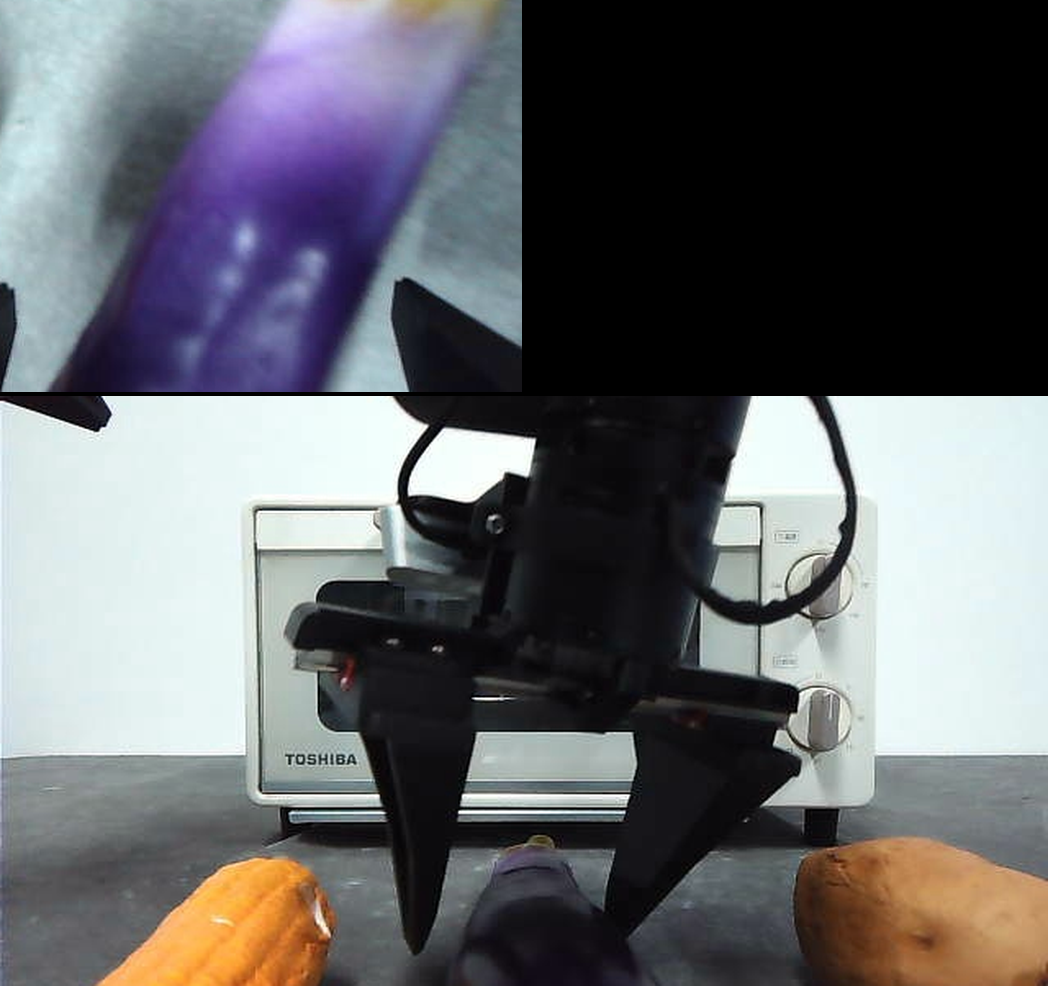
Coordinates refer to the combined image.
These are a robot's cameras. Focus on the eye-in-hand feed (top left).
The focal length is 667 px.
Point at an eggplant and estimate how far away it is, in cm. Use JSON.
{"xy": [266, 278], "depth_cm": 10.2}
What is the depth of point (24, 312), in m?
0.147
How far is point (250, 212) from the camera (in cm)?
10.3
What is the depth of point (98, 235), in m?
0.142
